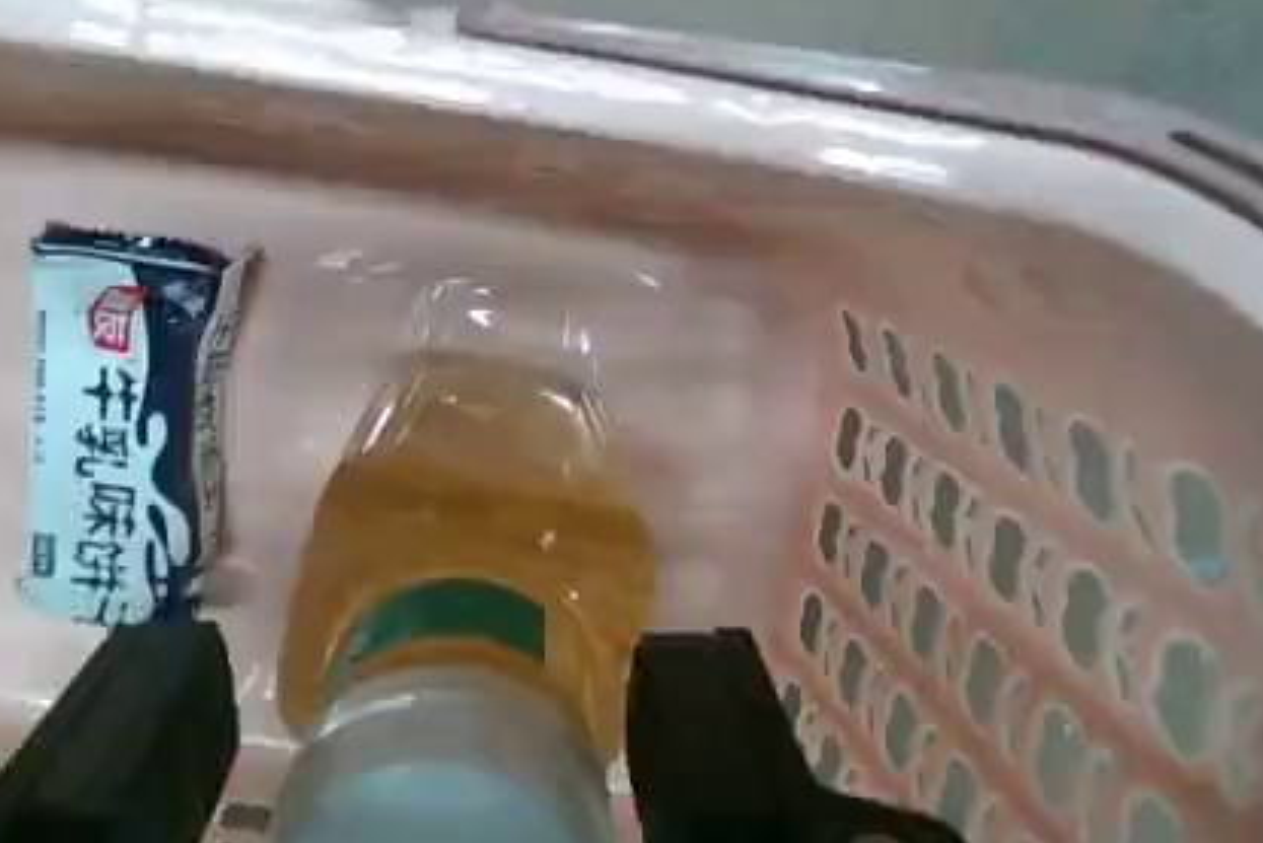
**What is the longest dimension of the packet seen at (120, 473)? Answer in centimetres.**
8.9 centimetres

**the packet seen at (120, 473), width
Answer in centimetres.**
4.0 centimetres

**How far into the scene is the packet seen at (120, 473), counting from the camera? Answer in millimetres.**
262 millimetres

